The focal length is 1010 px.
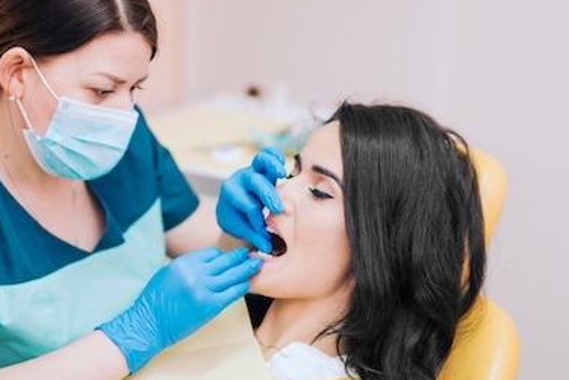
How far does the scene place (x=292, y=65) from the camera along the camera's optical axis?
9.77 feet

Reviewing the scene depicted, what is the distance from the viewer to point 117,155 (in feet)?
4.77

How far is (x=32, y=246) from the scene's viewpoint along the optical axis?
1.40 metres

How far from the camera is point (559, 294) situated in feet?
7.70

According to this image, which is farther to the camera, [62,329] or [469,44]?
[469,44]

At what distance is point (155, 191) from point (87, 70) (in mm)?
347

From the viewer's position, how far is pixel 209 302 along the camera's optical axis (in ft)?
4.20

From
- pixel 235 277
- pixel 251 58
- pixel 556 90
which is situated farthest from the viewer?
pixel 251 58

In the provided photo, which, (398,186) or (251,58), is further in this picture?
(251,58)

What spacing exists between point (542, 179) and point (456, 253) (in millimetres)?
1013

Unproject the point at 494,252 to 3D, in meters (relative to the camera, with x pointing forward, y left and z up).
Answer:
(2.43, -0.51, -0.15)

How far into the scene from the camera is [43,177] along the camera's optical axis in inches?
57.9

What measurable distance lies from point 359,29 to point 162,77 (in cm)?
135

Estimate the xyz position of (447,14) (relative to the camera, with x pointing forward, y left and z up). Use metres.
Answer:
(2.47, -0.40, 0.43)

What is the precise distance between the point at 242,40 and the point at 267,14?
15cm

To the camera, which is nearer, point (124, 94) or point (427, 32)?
point (124, 94)

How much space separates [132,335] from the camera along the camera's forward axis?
1.24m

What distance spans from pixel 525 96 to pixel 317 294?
3.69 ft

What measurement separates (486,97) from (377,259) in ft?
3.85

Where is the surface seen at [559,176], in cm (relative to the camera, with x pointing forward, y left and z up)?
(230, -63, 3)

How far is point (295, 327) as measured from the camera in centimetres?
143

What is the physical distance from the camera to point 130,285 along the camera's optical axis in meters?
1.53

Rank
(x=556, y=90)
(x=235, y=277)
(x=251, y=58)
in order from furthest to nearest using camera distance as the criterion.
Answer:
(x=251, y=58)
(x=556, y=90)
(x=235, y=277)
